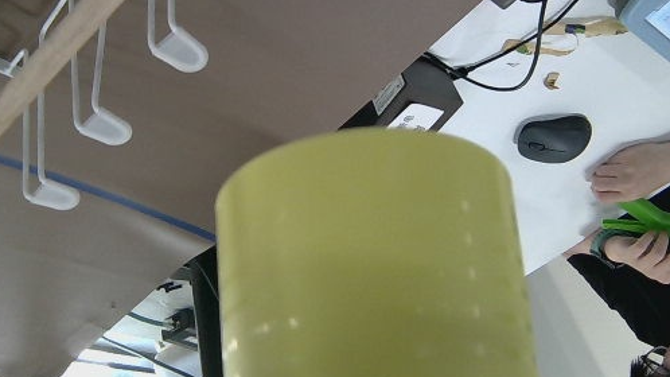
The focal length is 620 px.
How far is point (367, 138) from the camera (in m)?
0.127
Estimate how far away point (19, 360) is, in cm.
78.5
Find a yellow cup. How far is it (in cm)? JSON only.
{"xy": [376, 309], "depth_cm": 11.4}
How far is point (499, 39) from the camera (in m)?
0.713
